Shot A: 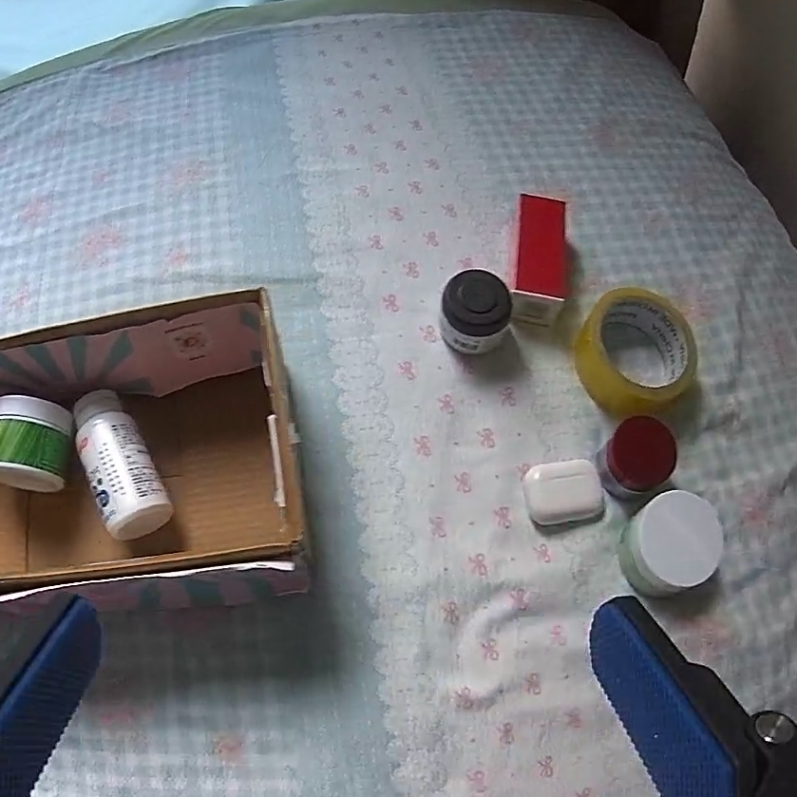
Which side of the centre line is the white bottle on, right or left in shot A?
left
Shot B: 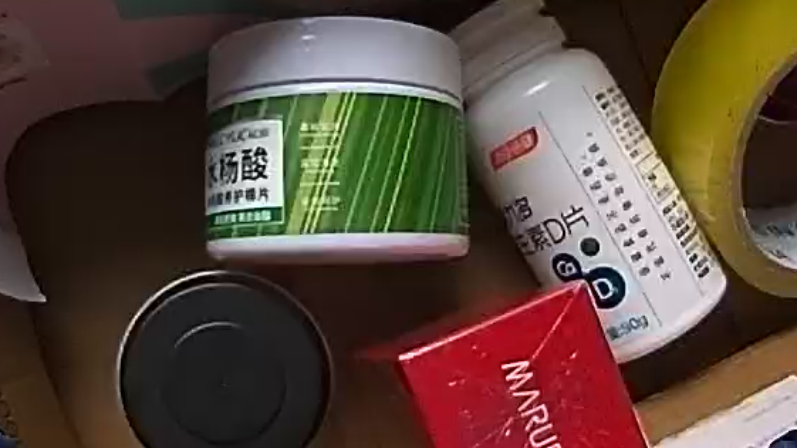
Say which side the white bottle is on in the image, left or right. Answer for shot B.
right
